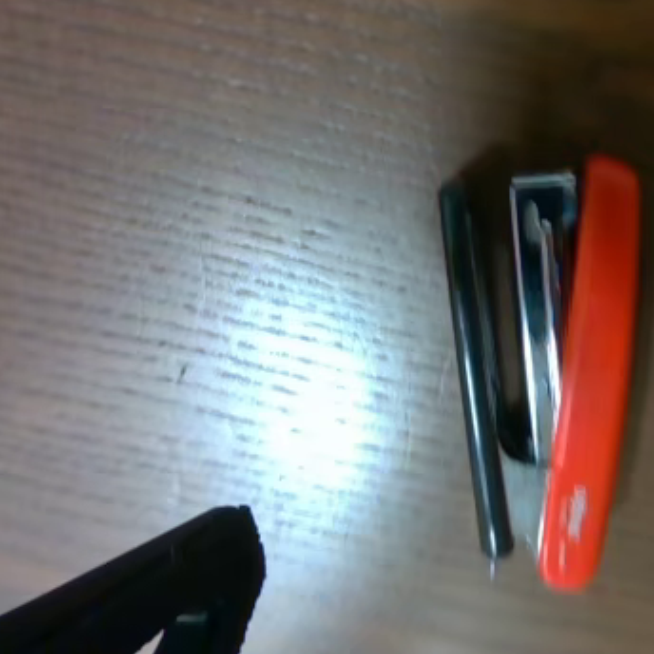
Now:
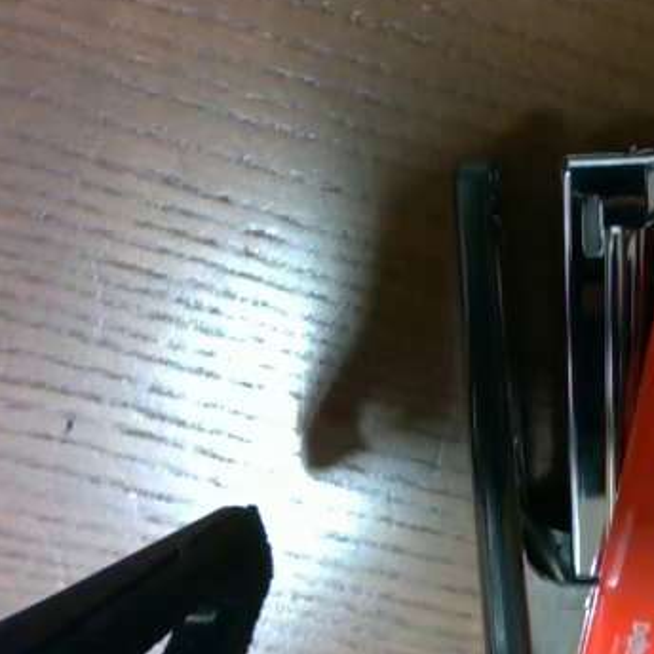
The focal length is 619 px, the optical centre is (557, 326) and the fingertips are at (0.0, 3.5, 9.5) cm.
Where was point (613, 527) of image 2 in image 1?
[557, 422]
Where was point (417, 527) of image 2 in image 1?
[427, 439]
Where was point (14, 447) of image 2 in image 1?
[146, 387]
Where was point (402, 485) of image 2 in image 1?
[415, 407]
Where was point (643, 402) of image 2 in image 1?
[570, 336]
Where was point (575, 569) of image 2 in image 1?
[535, 455]
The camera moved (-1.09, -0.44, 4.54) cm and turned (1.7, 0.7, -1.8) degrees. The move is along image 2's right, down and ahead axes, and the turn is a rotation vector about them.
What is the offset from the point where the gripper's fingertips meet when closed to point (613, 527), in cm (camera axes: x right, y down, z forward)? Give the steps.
In image 1: (557, 422)
Lens distortion: small
Without the rotation = (557, 422) rotated by (-1.7, -0.7, 1.8) degrees = (546, 441)
Parallax in y = 441 - 527 = -86 px
Pixels from centre = 441 - 326 = 115 px
Depth = (focal length * move down - pixels from centre * move ahead) / parallax = (619 * (-0.44) - 115 * 4.54) / (-86) = (-272.36 - 522.1) / (-86) = -794.46 / (-86) = 9.2 cm
Right of the camera = (x - centre x) * depth / focal length = (613 - 557) * 9.2 / 619 = 0.8 cm
Down from the camera = (y - centre y) * depth / focal length = (527 - 326) * 9.2 / 619 = 3.0 cm
From the fingertips = (right, down, depth) - fingertips = (0.8, 3.0, 9.2) - (0.0, 3.5, 9.5) = (0.8, -0.5, -0.3) cm
Between the fingers? yes
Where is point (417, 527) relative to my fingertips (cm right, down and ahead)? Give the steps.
In image 1: (427, 439)
Lens distortion: small
Without the rotation = (427, 439) rotated by (-1.7, -0.7, 1.8) degrees = (414, 454)
Parallax in y = 454 - 527 = -73 px
Pixels from centre = 454 - 326 = 128 px
Depth = (focal length * move down - pixels from centre * move ahead) / parallax = (619 * (-0.44) - 128 * 4.54) / (-73) = (-272.36 - 581.12) / (-73) = -853.48 / (-73) = 11.7 cm
Right of the camera = (x - centre x) * depth / focal length = (417 - 557) * 11.7 / 619 = -2.6 cm
Down from the camera = (y - centre y) * depth / focal length = (527 - 326) * 11.7 / 619 = 3.8 cm
From the fingertips = (right, down, depth) - fingertips = (-2.6, 3.8, 11.7) - (0.0, 3.5, 9.5) = (-2.6, 0.3, 2.2) cm
Between the fingers? no
